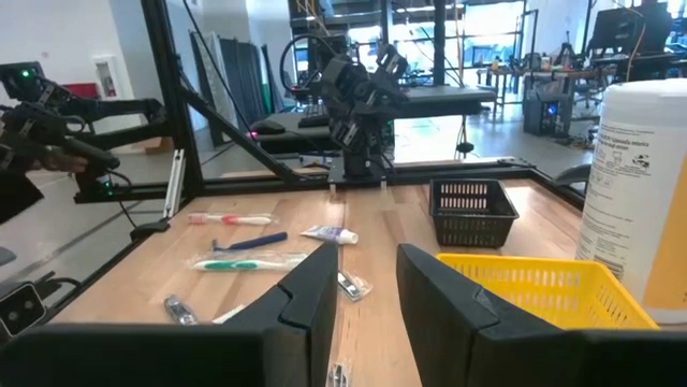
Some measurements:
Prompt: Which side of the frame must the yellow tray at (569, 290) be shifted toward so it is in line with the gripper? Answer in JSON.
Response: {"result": "left"}

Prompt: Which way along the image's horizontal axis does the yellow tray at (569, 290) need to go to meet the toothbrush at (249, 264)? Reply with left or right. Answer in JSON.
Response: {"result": "left"}

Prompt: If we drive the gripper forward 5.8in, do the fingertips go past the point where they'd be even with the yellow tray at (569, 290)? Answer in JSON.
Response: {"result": false}

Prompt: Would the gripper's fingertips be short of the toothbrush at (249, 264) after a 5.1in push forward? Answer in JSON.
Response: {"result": true}

